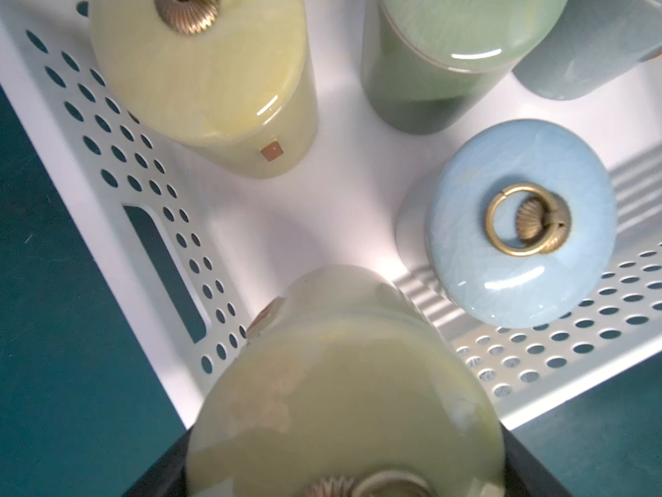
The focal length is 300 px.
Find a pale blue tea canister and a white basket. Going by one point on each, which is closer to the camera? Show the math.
Pale blue tea canister: pixel (506, 224), depth ≈ 11.1 cm
White basket: pixel (310, 218), depth ≈ 19.9 cm
Comparison: 11.1 < 19.9
Closer to the camera: pale blue tea canister
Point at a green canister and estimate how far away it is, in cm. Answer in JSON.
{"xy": [455, 22], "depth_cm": 10.7}
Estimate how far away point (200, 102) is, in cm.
10.6
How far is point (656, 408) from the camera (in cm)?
22.3
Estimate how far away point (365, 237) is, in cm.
20.2
